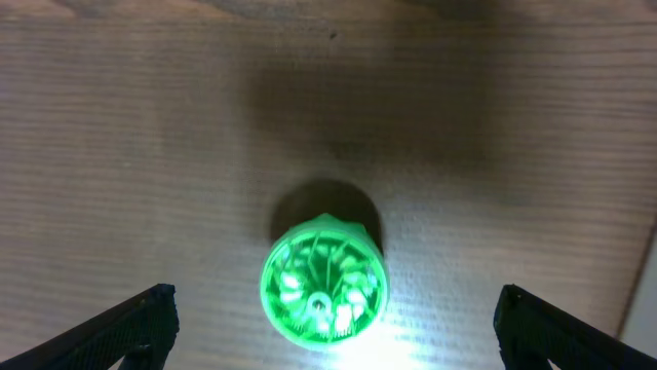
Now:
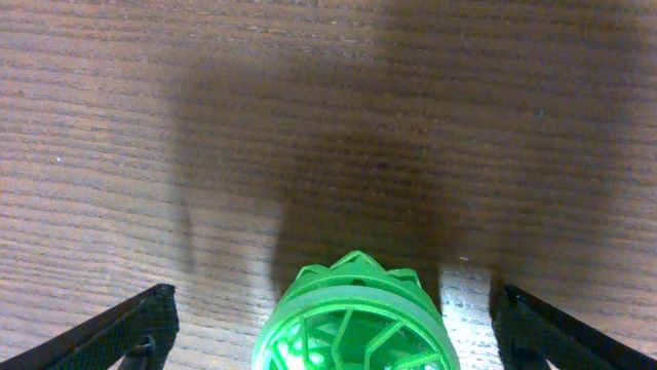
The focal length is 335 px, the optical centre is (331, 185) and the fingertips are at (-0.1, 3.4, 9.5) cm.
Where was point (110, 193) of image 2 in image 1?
[162, 186]
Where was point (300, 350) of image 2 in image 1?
[289, 268]
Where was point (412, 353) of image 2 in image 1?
[358, 260]
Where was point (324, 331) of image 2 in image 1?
[303, 253]
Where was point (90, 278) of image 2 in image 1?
[142, 248]
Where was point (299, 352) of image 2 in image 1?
[289, 269]
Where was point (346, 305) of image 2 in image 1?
[315, 233]
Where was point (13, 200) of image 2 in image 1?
[91, 196]
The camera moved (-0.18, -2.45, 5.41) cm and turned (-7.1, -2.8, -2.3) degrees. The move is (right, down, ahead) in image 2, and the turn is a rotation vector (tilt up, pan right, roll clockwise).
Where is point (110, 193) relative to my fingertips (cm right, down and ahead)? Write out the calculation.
Same point in image 1: (162, 186)
Lens distortion: small
Without the rotation = (162, 186) rotated by (7.1, 2.8, 2.3) degrees = (182, 138)
Parallax in x = 182 - 110 = 72 px
Pixels from centre = 182 - 331 = -149 px
Depth = (focal length * move right - pixels from centre * move ahead) / parallax = (335 * (-0.18) - (-149) * 5.41) / 72 = (-60.3 - (-806.09)) / 72 = 745.79 / 72 = 10.4 cm
Right of the camera = (x - centre x) * depth / focal length = (110 - 331) * 10.4 / 335 = -6.9 cm
Down from the camera = (y - centre y) * depth / focal length = (193 - 185) * 10.4 / 335 = 0.2 cm
Offset = (right, down, depth) - fingertips = (-6.9, 0.2, 10.4) - (-0.1, 3.4, 9.5) = (-6.8, -3.2, 0.9) cm
Between the fingers? no
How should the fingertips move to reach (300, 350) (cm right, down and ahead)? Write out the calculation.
Same point in image 1: (289, 268)
Lens distortion: small
Without the rotation = (289, 268) rotated by (7.1, 2.8, 2.3) degrees = (304, 223)
Parallax in y = 223 - 350 = -127 px
Pixels from centre = 223 - 185 = 38 px
Depth = (focal length * move down - pixels from centre * move ahead) / parallax = (335 * (-2.45) - 38 * 5.41) / (-127) = (-820.75 - 205.58) / (-127) = -1026.33 / (-127) = 8.1 cm
Right of the camera = (x - centre x) * depth / focal length = (300 - 331) * 8.1 / 335 = -0.7 cm
Down from the camera = (y - centre y) * depth / focal length = (350 - 185) * 8.1 / 335 = 4.0 cm
Offset = (right, down, depth) - fingertips = (-0.7, 4.0, 8.1) - (-0.1, 3.4, 9.5) = (-0.6, 0.6, -1.4) cm
Between the fingers? yes
